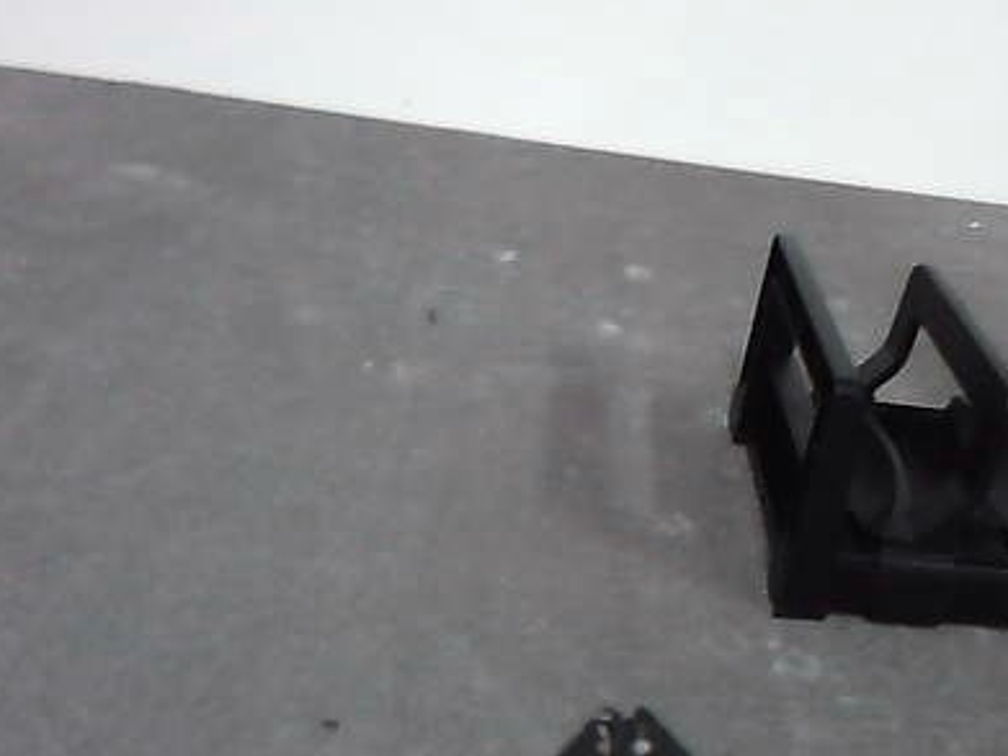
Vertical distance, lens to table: 0.211 m
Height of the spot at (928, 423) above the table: 0.017 m
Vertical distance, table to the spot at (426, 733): 0.000 m
